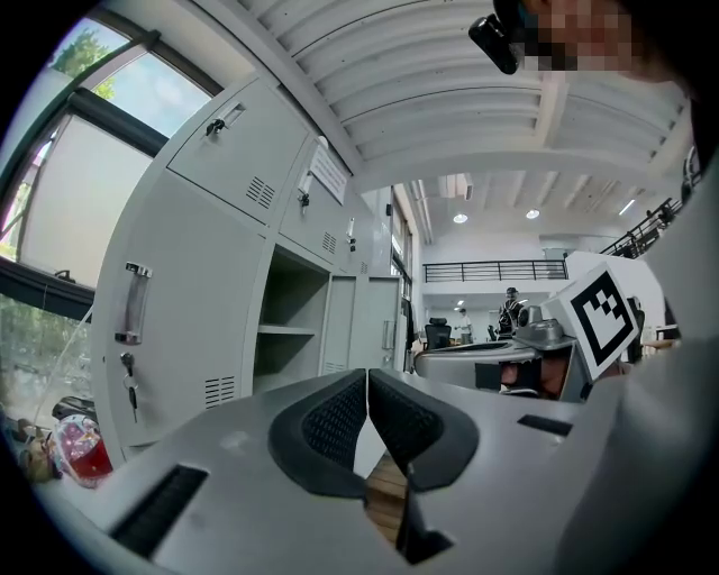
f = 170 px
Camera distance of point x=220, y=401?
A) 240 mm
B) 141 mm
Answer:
A)
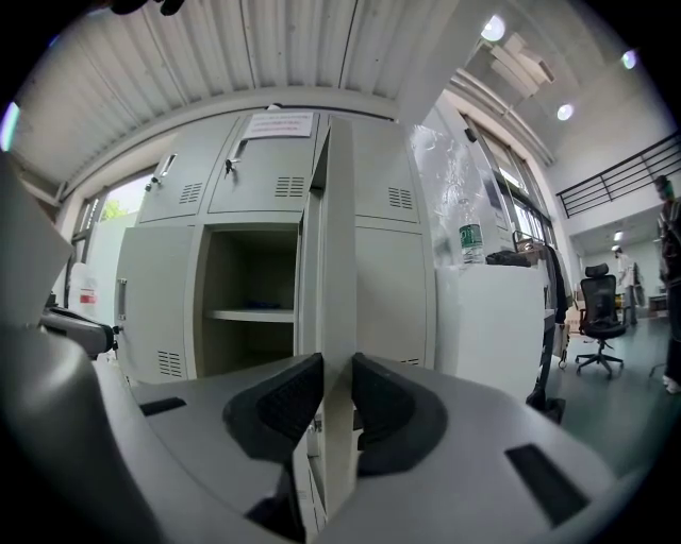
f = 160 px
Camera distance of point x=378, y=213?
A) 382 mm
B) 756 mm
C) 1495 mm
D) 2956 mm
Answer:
A)
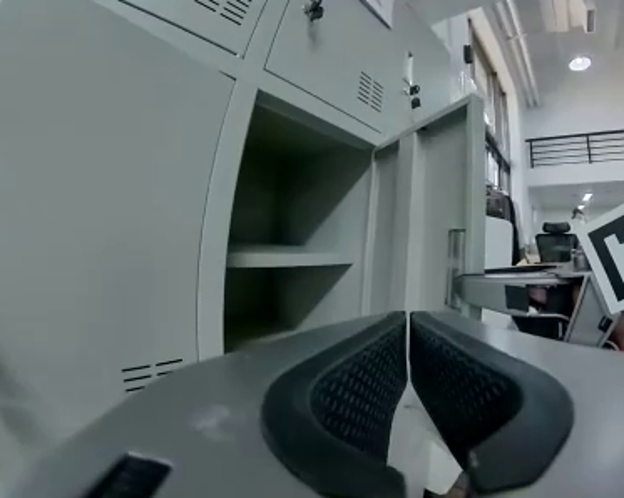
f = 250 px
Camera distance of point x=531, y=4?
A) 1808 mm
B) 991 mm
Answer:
A)
